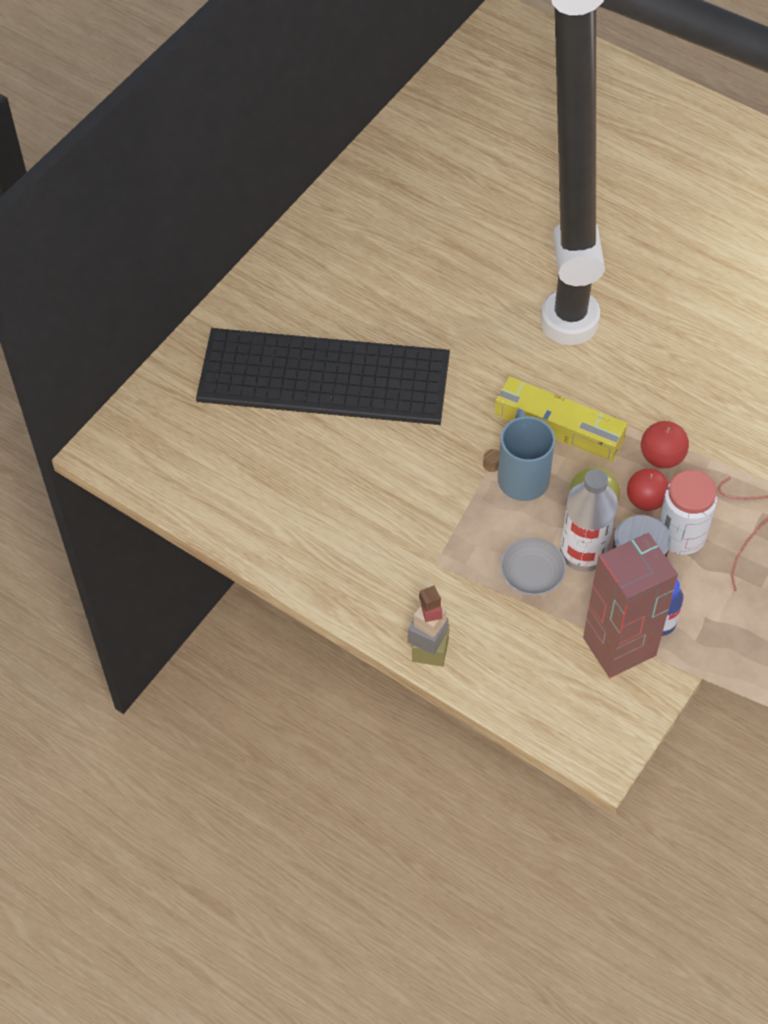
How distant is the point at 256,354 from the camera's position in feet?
8.600

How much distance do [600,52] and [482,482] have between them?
0.880 metres

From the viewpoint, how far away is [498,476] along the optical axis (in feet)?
8.215

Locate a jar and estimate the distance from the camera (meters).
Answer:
(689, 510), 2.356 meters

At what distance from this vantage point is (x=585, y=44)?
2160 millimetres

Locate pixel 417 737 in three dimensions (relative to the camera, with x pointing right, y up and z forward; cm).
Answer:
(6.1, -40.7, 321.4)

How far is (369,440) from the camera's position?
8.393 ft

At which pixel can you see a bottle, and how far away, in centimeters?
[588,521], 233.0 centimeters

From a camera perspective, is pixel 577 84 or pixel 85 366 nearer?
pixel 577 84

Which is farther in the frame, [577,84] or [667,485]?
[667,485]

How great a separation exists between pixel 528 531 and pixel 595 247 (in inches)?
16.15

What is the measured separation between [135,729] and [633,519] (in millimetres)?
1232

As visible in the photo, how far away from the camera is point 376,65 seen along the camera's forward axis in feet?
9.197

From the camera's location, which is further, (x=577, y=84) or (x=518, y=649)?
(x=518, y=649)

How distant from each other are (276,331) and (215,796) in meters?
0.929

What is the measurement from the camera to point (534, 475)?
8.028 ft

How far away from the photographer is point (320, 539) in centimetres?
247.1

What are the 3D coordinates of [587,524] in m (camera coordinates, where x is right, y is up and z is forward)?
(0.267, -0.016, 2.336)

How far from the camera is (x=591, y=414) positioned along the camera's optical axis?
252.8 centimetres
